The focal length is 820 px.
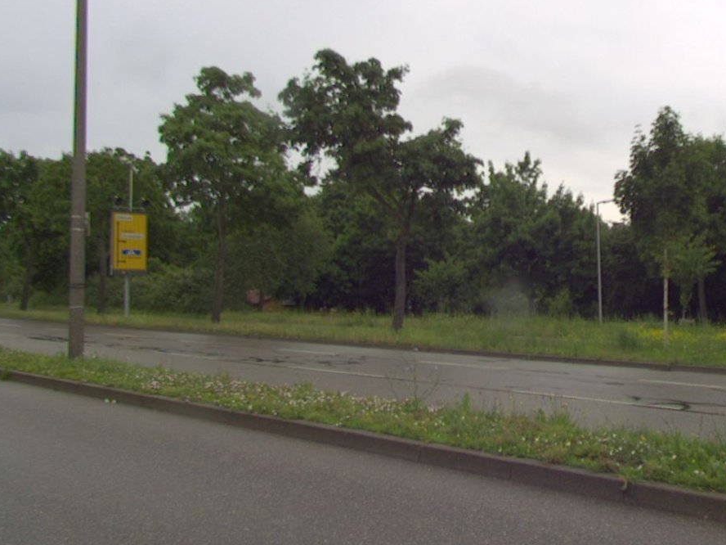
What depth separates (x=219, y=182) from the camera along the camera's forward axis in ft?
133

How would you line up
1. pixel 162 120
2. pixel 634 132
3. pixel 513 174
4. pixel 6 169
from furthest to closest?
1. pixel 6 169
2. pixel 513 174
3. pixel 162 120
4. pixel 634 132

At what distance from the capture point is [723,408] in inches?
405

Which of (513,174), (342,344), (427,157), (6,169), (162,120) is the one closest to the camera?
(427,157)

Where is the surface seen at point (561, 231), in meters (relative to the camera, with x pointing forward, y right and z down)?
(46.17, 11.50, -2.28)

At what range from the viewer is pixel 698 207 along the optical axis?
20.2 m

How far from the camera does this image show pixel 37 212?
2126 inches

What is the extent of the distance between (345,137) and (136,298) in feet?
114

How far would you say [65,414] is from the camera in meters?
10.5

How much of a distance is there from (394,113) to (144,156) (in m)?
23.0

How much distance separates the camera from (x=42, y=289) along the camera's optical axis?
239 ft

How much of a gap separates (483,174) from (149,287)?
36886 mm

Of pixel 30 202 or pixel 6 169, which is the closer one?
pixel 30 202

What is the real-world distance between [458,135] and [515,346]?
713cm

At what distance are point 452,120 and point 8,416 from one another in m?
18.0

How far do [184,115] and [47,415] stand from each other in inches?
1069

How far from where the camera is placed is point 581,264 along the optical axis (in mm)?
46362

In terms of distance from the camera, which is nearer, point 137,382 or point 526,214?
point 137,382

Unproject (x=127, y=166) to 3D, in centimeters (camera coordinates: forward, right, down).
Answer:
(4619, -1232, -549)

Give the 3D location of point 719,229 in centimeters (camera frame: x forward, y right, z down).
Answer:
(3603, 1662, -197)

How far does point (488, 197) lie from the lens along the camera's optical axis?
49312 millimetres

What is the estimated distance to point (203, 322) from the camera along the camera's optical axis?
132 ft

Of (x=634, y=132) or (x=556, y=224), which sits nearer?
(x=634, y=132)
